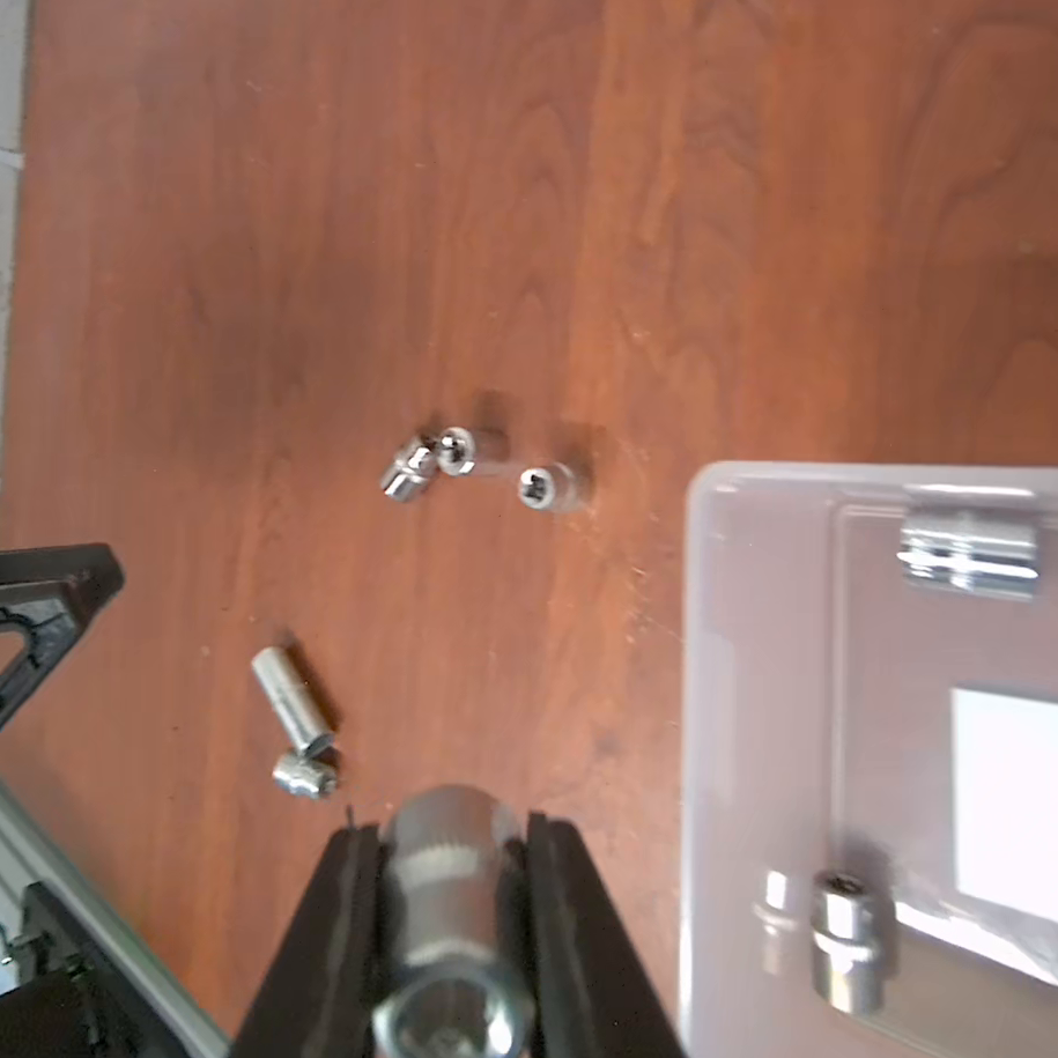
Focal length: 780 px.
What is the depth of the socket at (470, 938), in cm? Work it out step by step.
True size ~ 1.4 cm
Edges: (384, 932), (521, 942)
Size in pixels = sqrt((521 - 384)**2 + (942 - 932)**2) = 137 px
Depth = focal length * true size / size in pixels = 780 * 1.4 / 137 = 8.0 cm
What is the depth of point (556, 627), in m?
0.264
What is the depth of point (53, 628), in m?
0.230
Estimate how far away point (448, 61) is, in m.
0.303
